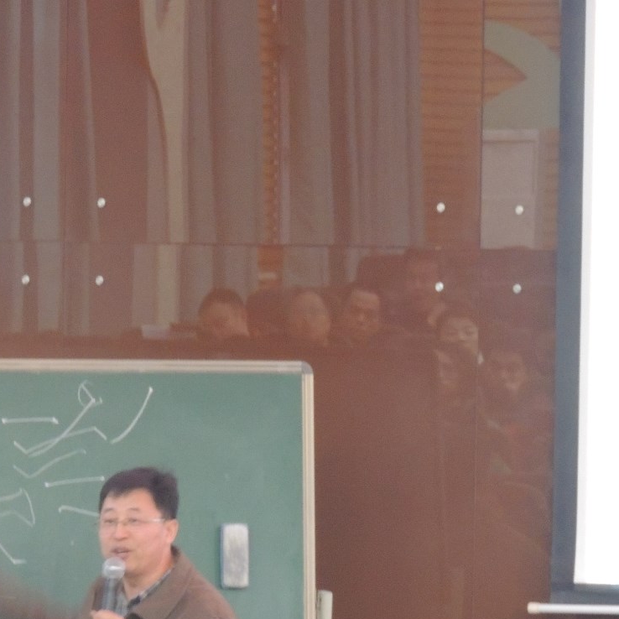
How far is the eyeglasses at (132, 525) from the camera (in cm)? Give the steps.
Edges: (98, 522), (166, 521)
Physical size ≈ 15.7 cm
Size in pixels = sqrt((166 - 98)^2 + (522 - 521)^2) = 68 px
Focal length ≈ 8720 px
Depth = focal length * physical size / size in pixels = 8720 * 15.7 / 68 = 2013.3 cm
